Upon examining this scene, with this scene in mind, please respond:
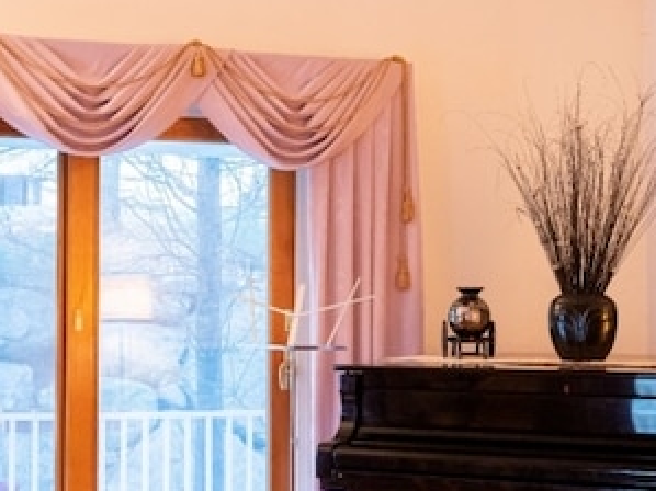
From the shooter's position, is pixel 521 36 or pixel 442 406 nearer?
pixel 442 406

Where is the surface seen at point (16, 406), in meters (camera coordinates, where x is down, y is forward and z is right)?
(0.60, 4.55, -1.16)

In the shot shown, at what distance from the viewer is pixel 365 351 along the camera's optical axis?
4.61m

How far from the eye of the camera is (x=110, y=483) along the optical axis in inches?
184

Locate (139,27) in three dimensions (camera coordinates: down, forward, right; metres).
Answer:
(-0.80, 4.55, -0.70)

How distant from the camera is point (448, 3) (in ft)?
16.4

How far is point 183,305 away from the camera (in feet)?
15.5

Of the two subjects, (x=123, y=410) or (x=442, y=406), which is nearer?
(x=442, y=406)

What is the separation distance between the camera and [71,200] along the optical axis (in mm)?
4546

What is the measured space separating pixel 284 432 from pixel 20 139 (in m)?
1.51

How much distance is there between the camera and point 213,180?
480 centimetres

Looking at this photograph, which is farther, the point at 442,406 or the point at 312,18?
the point at 312,18

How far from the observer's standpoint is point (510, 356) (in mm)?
4291

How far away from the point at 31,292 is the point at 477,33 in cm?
206

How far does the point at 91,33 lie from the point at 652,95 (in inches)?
92.6

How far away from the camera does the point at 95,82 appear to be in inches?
171

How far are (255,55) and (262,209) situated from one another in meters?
0.61

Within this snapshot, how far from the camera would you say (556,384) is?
3.56m

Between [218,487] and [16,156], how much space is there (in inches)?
58.9

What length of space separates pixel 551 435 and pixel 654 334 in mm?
1837

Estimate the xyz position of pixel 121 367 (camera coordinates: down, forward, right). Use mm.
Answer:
(463, 4643, -784)
